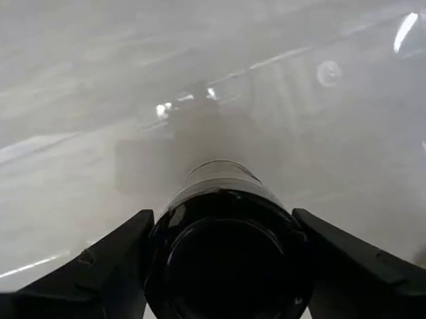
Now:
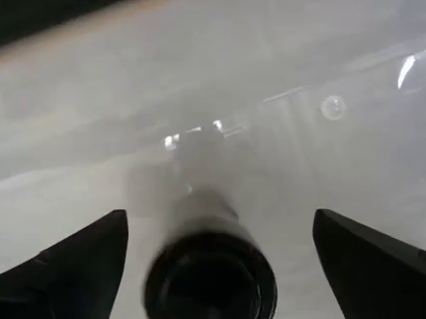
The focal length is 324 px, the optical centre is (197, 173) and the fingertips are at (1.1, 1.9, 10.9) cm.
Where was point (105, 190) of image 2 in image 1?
[96, 160]
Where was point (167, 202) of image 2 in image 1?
[161, 174]
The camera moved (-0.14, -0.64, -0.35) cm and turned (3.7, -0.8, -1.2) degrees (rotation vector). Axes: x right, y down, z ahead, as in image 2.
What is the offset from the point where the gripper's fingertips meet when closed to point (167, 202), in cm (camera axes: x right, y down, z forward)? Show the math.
Same point in image 1: (161, 174)
Lens distortion: small
Without the rotation = (161, 174) rotated by (-3.7, 0.8, 1.2) degrees = (165, 194)
Disparity in y = 194 - 202 = -8 px, too small to triangulate
Estimated depth: about 21.2 cm
Right of the camera = (x - centre x) * depth / focal length = (167 - 197) * 21.2 / 324 = -2.0 cm
Down from the camera = (y - centre y) * depth / focal length = (202 - 173) * 21.2 / 324 = 1.9 cm
From the fingertips = (right, down, depth) - fingertips = (-2.0, 1.9, 21.2) - (1.1, 1.9, 10.9) = (-3.1, 0.0, 10.3) cm
Would the fingertips close on that exact spot? no
